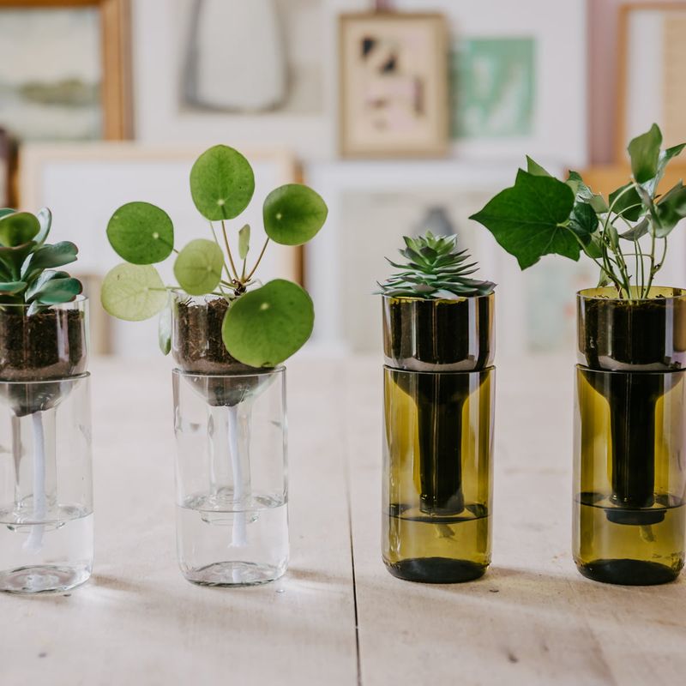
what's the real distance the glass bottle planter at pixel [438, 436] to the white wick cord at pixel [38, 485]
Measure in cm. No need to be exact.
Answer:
27
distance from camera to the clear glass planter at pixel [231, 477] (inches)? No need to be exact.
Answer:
38
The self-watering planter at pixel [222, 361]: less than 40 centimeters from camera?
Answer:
no
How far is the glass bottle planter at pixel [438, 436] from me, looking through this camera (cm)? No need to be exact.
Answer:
95
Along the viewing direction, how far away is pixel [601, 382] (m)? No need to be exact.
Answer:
0.95
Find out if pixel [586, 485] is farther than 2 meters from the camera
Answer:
no
